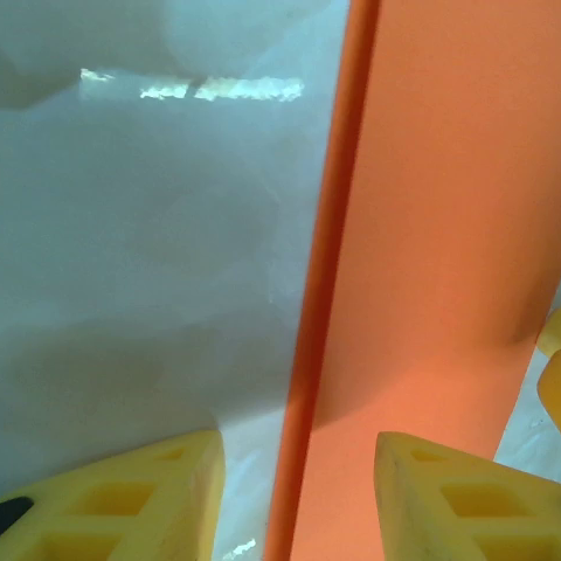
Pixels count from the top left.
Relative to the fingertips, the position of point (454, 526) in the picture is lower.
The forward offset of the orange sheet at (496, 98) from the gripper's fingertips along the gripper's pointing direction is 0.036 m.
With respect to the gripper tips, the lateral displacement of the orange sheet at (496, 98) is 0.042 m right.
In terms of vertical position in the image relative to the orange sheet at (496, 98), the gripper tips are further down.
